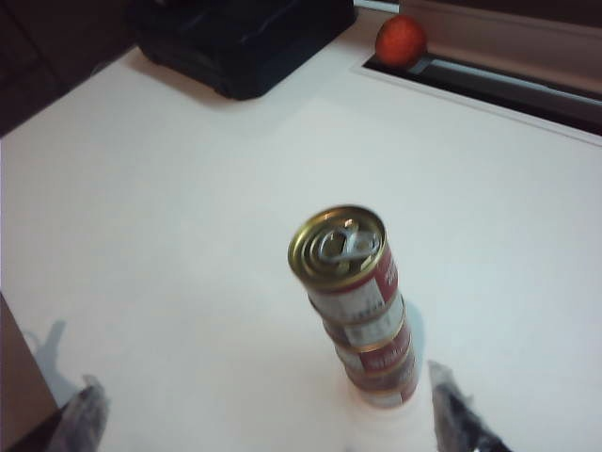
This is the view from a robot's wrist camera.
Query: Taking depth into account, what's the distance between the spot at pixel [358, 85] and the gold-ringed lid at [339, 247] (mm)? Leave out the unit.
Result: 456
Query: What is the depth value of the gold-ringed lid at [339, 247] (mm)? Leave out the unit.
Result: 226
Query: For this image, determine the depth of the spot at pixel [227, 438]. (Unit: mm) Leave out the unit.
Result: 359
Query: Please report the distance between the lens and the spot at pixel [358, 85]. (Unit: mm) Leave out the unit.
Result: 624
